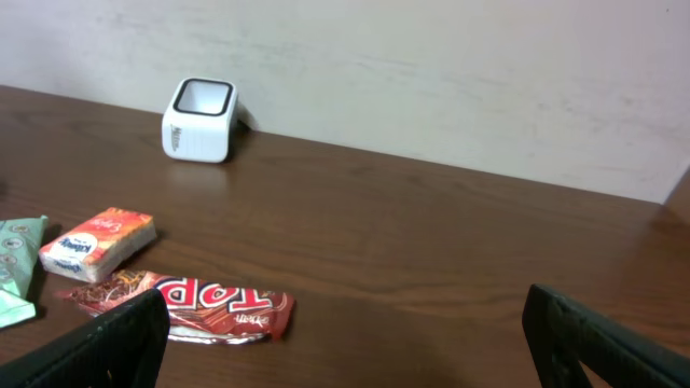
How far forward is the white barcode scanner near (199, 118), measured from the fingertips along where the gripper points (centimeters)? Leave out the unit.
38
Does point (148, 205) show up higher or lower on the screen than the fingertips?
higher
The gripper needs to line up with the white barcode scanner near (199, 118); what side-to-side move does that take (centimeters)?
left 19
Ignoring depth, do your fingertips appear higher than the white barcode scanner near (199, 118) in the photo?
no
